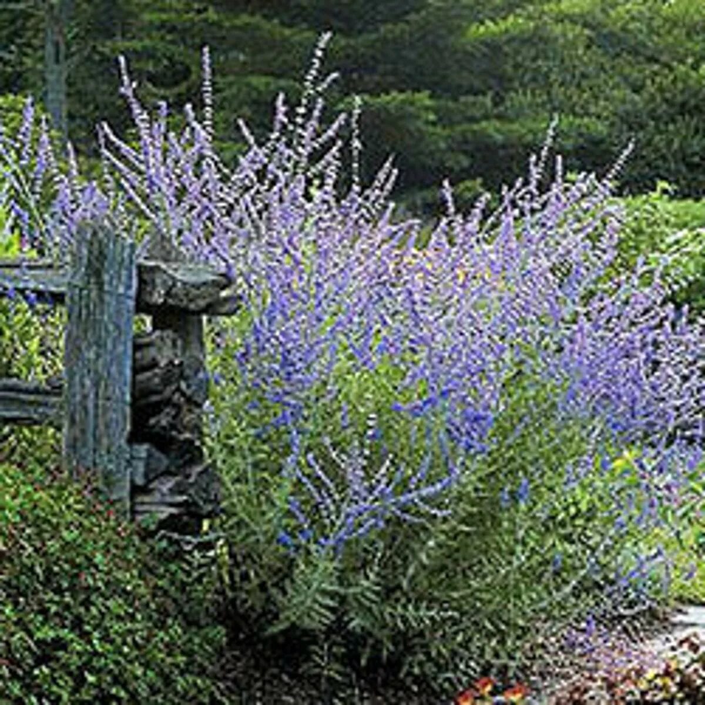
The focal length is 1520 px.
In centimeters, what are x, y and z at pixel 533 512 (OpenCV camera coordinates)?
(48, 43, 407)

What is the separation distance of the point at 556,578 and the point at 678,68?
44.3ft

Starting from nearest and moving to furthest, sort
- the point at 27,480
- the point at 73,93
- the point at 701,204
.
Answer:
the point at 27,480, the point at 701,204, the point at 73,93

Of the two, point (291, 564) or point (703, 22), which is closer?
point (291, 564)

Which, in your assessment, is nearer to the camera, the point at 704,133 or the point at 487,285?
the point at 487,285

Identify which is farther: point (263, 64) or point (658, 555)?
point (263, 64)

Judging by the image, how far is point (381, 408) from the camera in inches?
162

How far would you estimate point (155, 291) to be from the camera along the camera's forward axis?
3920 millimetres

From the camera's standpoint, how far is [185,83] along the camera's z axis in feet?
57.1

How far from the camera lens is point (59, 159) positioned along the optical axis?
13516mm

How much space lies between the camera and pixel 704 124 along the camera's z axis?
16.8 meters

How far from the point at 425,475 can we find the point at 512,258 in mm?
759

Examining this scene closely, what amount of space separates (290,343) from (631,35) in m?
15.3

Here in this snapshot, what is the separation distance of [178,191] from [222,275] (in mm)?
5045

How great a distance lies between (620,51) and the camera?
1847cm

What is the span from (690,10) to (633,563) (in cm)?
1461

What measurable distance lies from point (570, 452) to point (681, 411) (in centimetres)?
43

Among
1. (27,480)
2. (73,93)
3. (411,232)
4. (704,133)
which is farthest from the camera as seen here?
(73,93)

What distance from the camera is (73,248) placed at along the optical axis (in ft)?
12.7

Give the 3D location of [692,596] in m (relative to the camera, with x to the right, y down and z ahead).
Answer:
(1.32, 0.95, 5.90)

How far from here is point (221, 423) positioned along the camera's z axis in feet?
13.2

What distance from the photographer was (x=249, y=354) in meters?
4.02

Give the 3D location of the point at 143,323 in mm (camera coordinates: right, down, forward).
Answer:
(-668, -93, 4863)
